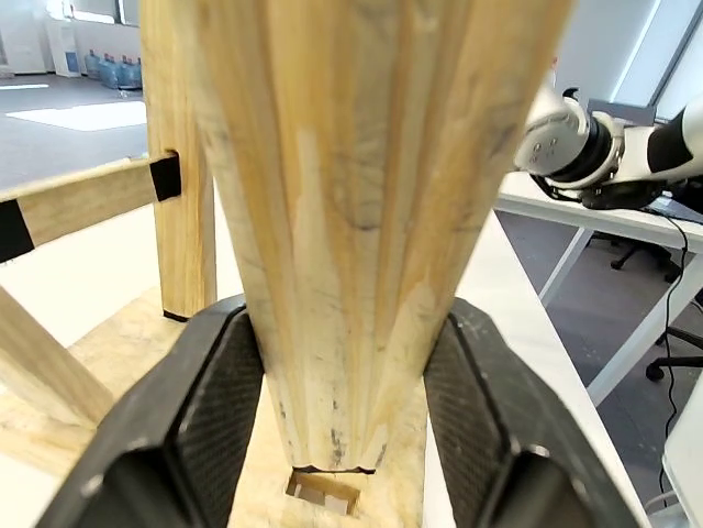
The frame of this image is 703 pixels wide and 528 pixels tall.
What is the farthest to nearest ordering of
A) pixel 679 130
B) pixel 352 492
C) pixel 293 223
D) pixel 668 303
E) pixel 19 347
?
1. pixel 668 303
2. pixel 679 130
3. pixel 352 492
4. pixel 19 347
5. pixel 293 223

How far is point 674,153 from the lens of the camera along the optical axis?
0.286 m

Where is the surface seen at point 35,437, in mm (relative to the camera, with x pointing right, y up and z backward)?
(-162, -81, -170)

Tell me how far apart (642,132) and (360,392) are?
1.313 feet

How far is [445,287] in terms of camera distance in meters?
0.065

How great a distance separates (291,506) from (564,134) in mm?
340

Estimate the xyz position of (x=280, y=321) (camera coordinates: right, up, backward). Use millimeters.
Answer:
(-15, -9, -71)

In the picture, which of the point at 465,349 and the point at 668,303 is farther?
the point at 668,303

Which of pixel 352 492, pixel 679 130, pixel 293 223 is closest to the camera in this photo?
pixel 293 223

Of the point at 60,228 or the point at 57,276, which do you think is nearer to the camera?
the point at 60,228

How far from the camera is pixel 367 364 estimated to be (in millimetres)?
77

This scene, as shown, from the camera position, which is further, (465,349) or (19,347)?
(19,347)

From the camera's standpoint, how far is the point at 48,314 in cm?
27.3

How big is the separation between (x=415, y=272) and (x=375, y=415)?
0.164 feet

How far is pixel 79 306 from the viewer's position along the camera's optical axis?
287mm

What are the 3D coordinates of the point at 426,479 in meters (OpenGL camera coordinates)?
(0.050, -0.129, -0.217)

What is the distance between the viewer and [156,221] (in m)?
0.219

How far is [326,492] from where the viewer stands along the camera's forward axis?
0.169 metres

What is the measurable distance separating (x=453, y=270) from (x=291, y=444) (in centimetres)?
8.1

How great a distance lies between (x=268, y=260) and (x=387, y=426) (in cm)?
6.6

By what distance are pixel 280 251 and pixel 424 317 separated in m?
0.032

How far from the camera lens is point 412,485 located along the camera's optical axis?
17.5 centimetres

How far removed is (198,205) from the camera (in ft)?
0.710
